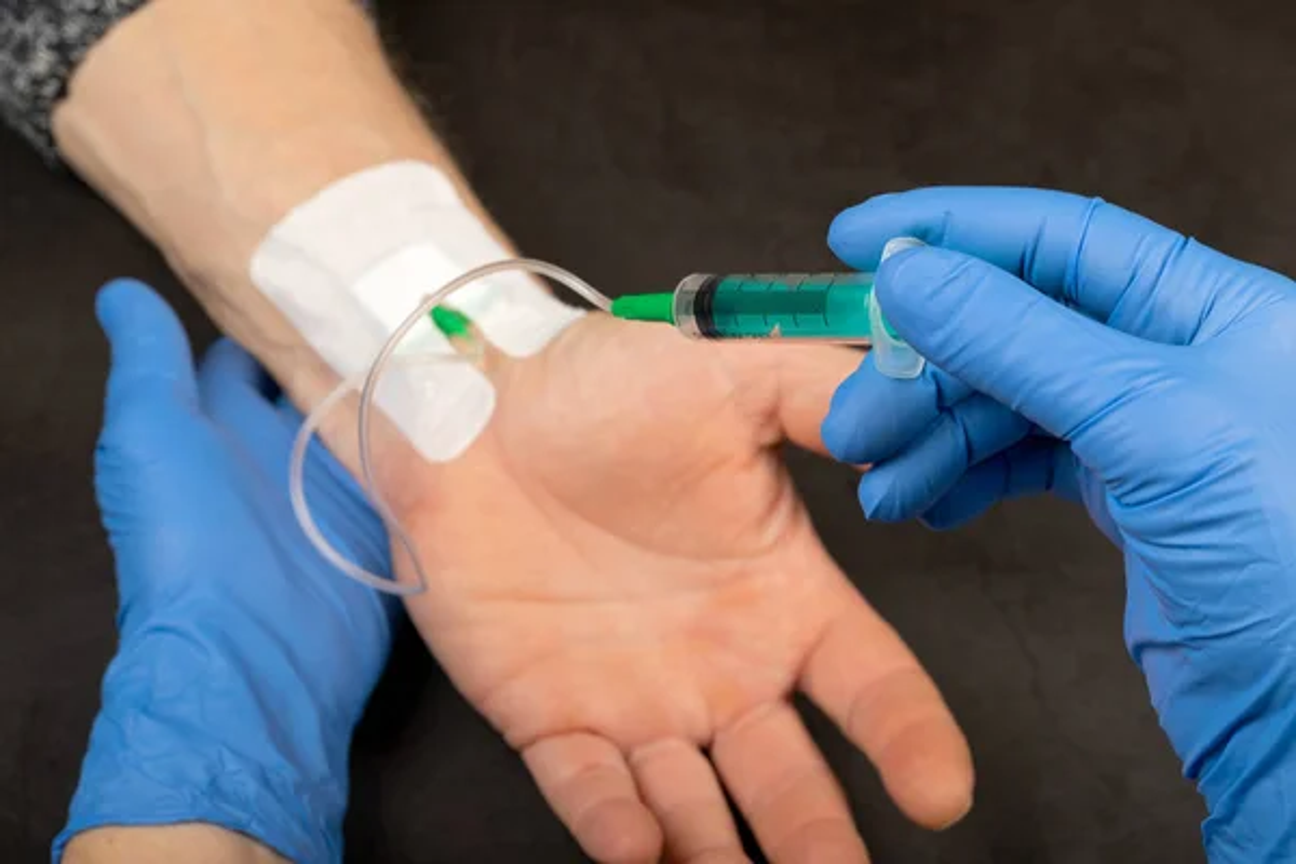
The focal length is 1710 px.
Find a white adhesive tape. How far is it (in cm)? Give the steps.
Location: (385, 279)
Endpoints: (307, 201), (493, 392)
Size in the image = √((493 - 307)² + (392 - 201)²) = 267 px
Real size ≈ 5.0 cm
Distance = focal length · real size / size in the image = 1710 · 5.0 / 267 = 32.0 cm
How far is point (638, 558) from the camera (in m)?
0.306
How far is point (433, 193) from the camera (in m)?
0.333
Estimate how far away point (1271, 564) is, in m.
0.222
